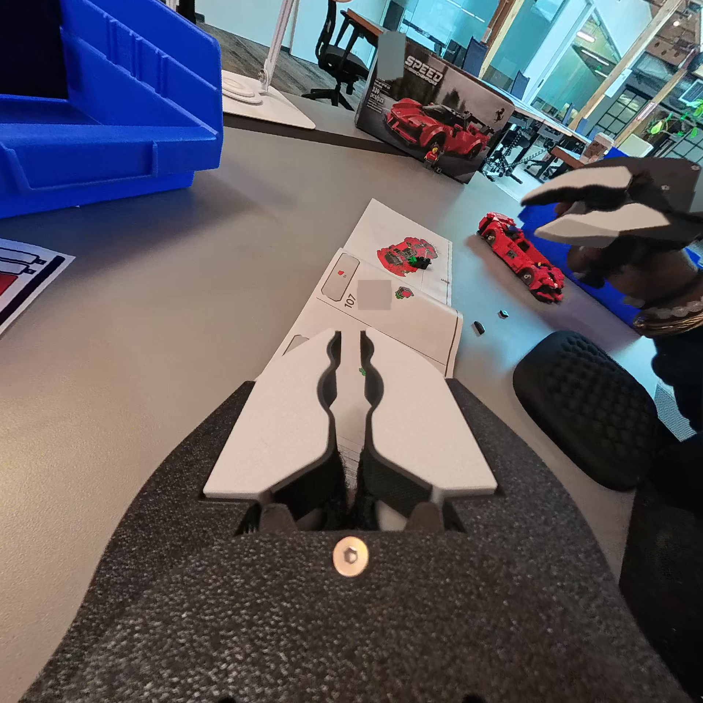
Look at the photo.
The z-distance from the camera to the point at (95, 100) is 251 millimetres.
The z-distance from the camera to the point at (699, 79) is 4846 millimetres.
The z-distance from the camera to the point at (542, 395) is 247 millimetres.
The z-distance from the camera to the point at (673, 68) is 4941 millimetres.
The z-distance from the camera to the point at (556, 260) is 517 millimetres.
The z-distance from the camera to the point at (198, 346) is 174 millimetres.
